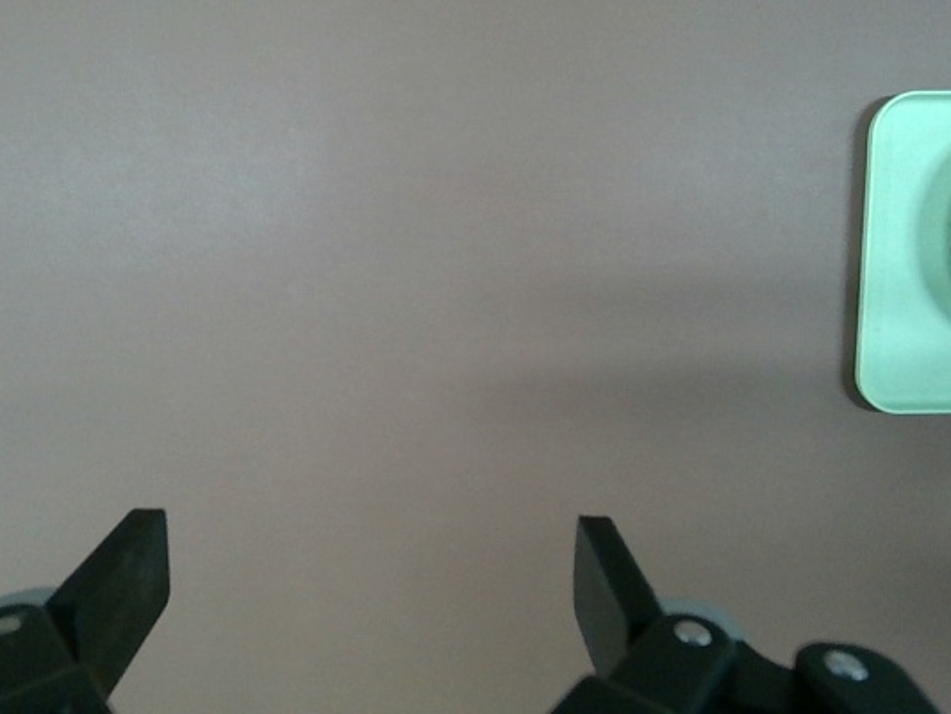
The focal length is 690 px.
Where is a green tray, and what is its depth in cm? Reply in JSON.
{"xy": [919, 325], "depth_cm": 57.6}
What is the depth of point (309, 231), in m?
0.572
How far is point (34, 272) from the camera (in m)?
0.574
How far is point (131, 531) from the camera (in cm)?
13.9
